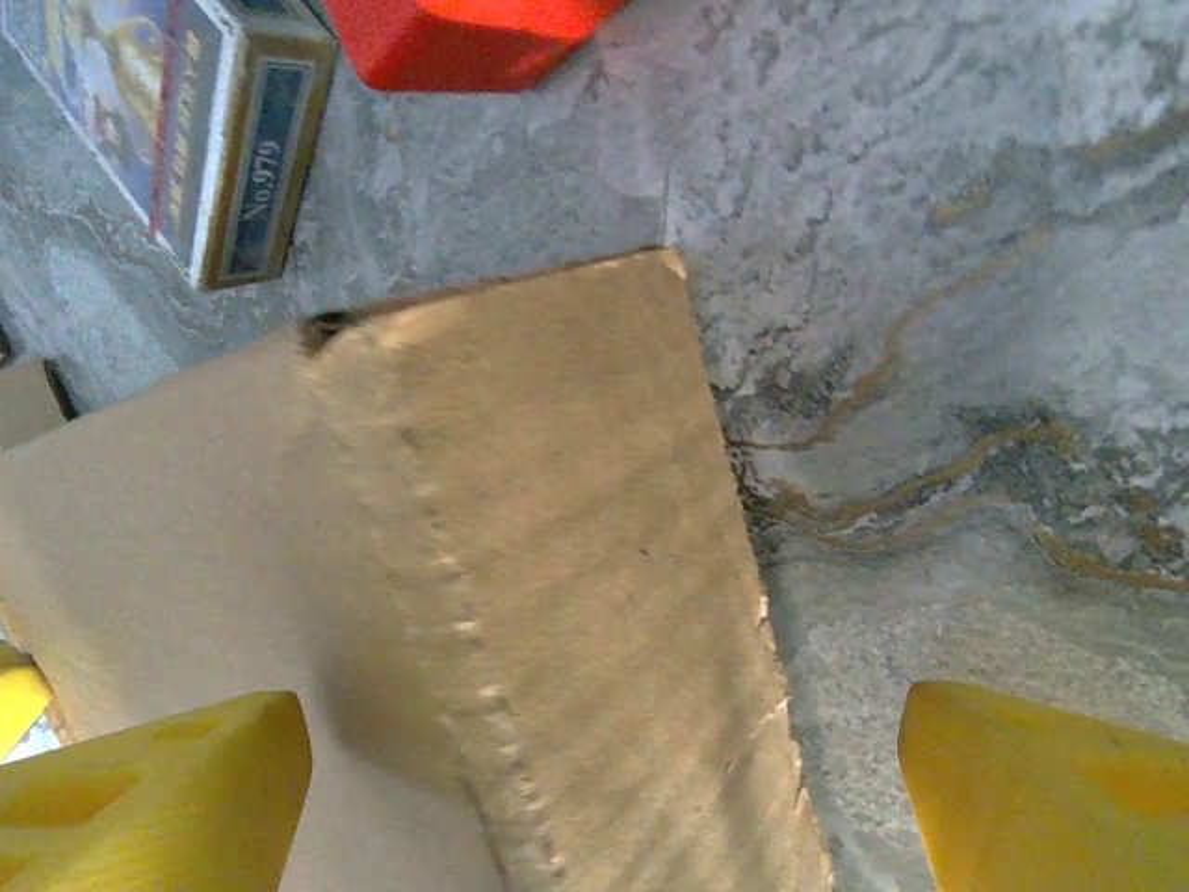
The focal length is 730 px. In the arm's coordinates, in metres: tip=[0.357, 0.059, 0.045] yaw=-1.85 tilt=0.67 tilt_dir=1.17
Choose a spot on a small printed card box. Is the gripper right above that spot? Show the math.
Small printed card box: at (177, 112)
Spot straight below the gripper: (605, 721)
Error right in the image ≈ -0.106 m
Error up in the image ≈ 0.079 m
Image right, in the arm's axes = (cos(yaw), sin(yaw)) = (cos(-1.85), sin(-1.85)) = (-0.276, -0.961)
Image up, in the arm's axes = (-sin(yaw), cos(yaw)) = (0.961, -0.276)
Move = error right · image right + error up · image up = -0.106 · (-0.276, -0.961) + 0.079 · (0.961, -0.276) = (0.105, 0.080) m
New position = tip + move = (0.357, 0.059) + (0.105, 0.080) = (0.462, 0.139) m
Length of the move = √(0.105² + 0.080²) = 0.132 m
Lined up (within 0.02 m)? 0.132 ≥ 0.02, so no
